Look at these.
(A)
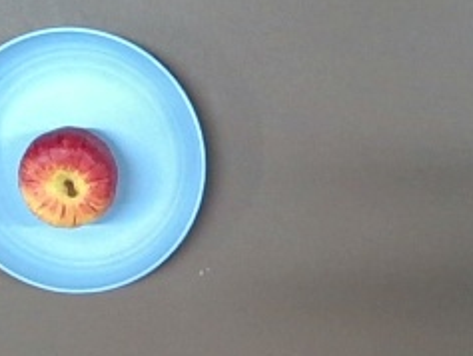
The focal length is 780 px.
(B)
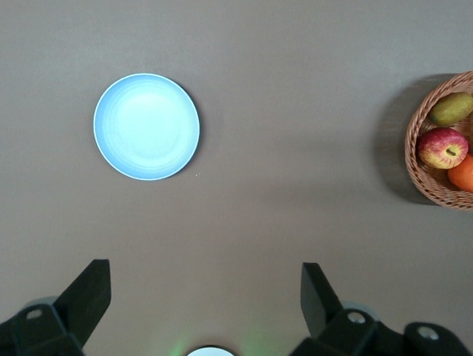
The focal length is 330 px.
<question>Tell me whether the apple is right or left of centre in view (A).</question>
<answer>left</answer>
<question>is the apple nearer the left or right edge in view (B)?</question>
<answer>right</answer>
